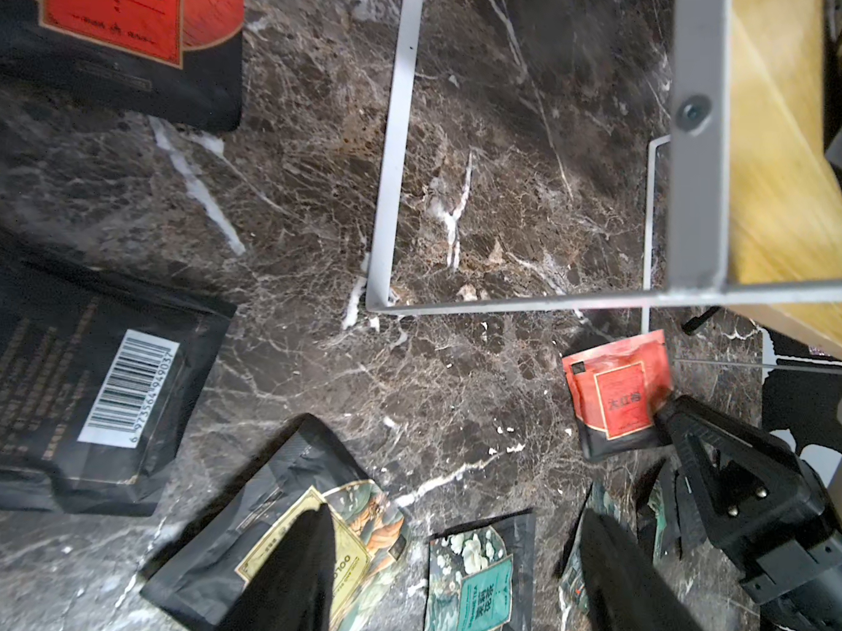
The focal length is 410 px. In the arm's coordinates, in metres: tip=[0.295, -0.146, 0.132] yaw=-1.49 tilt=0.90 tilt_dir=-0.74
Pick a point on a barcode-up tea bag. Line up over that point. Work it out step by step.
Barcode-up tea bag: at (56, 388)
Going straight down, the gripper lands at: (299, 445)
Offset right in the picture: about -0.076 m
Offset up in the picture: about 0.027 m
Picture right, in the arm's axes = (cos(yaw), sin(yaw)) = (cos(-1.49), sin(-1.49)) = (0.081, -0.997)
Picture up, in the arm's axes = (-sin(yaw), cos(yaw)) = (0.997, 0.081)
Move = offset right * picture right + offset up * picture up = -0.076 * (0.081, -0.997) + 0.027 * (0.997, 0.081) = (0.021, 0.078) m
Target = tip + move = (0.295, -0.146) + (0.021, 0.078) = (0.316, -0.068) m
Length of the move = sqrt(0.021^2 + 0.078^2) = 0.081 m
Lined up already (within 0.02 m)? 0.081 >= 0.02, so no
